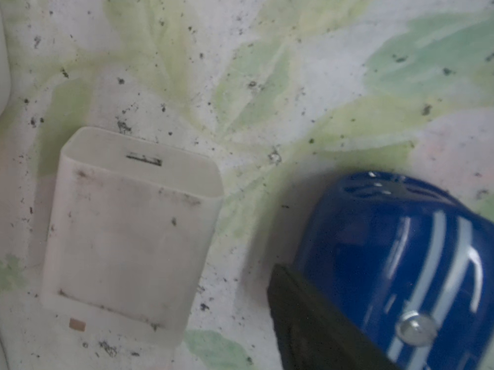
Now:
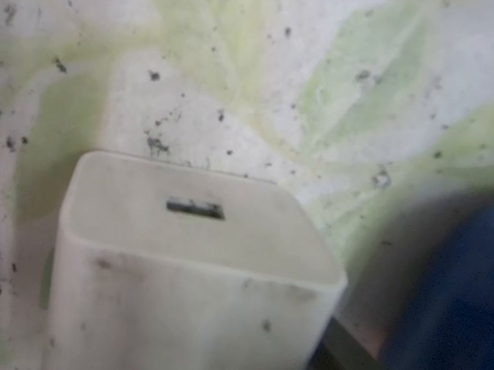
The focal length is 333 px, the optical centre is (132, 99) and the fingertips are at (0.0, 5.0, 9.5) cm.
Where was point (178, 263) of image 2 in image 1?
[123, 175]
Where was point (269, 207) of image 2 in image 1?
[195, 165]
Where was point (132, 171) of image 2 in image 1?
[109, 137]
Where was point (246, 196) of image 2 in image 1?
[180, 159]
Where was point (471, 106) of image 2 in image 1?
[328, 107]
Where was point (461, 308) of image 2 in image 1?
[318, 243]
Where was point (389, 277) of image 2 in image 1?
[291, 235]
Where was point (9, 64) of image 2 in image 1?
[35, 71]
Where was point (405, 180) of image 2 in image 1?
[291, 159]
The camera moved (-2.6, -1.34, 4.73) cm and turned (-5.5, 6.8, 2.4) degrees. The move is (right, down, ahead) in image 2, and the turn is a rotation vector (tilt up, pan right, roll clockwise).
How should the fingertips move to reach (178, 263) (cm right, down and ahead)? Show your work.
In image 1: (123, 175)
Lens distortion: small
Corrected for the turn = (123, 175) rotated by (5.5, -6.8, -2.4) degrees = (86, 144)
Parallax in y = 144 − 263 = -119 px
Pixels from centre = 144 − 99 = 45 px
Depth = (focal length × move down − pixels from centre × move ahead) / parallax = (333 × (-1.34) − 45 × 4.73) / (-119) = (-446.22 − 212.85) / (-119) = -659.07 / (-119) = 5.5 cm
Right of the camera = (x − centre x) × depth / focal length = (178 − 132) × 5.5 / 333 = 0.8 cm
Down from the camera = (y − centre y) × depth / focal length = (263 − 99) × 5.5 / 333 = 2.7 cm
Offset = (right, down, depth) − fingertips = (0.8, 2.7, 5.5) − (0.0, 5.0, 9.5) = (0.8, -2.3, -4.0) cm
Would the fingertips close on that exact spot? no
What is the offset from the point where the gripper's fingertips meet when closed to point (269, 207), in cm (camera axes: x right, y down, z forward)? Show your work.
In image 1: (195, 165)
Lens distortion: small
Corrected for the turn = (195, 165) rotated by (5.5, -6.8, -2.4) degrees = (156, 130)
Parallax in x = 156 − 269 = -113 px
Pixels from centre = 156 − 132 = 24 px
Depth = (focal length × move right − pixels from centre × move ahead) / parallax = (333 × (-2.6) − 24 × 4.73) / (-113) = (-865.8 − 113.52) / (-113) = -979.32 / (-113) = 8.7 cm
Right of the camera ≈ 3.6 cm
Down from the camera ≈ 2.6 cm
Offset = (right, down, depth) − fingertips = (3.6, 2.6, 8.7) − (0.0, 5.0, 9.5) = (3.6, -2.4, -0.8) cm
Would the fingertips close on that exact spot? no
